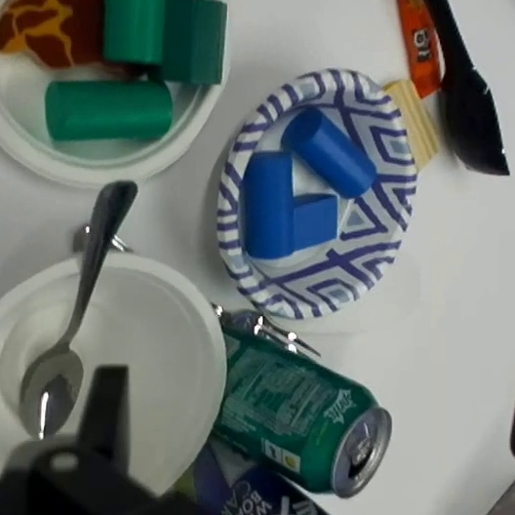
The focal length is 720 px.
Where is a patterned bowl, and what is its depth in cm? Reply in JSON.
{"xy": [375, 244], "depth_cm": 47.6}
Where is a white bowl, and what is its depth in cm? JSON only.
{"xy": [166, 336], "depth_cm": 38.4}
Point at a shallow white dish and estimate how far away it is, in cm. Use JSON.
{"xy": [15, 117], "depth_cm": 36.3}
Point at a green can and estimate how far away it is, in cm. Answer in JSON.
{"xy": [293, 406], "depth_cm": 36.3}
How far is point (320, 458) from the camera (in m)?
0.350
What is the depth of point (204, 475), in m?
0.399
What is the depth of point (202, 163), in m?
0.431
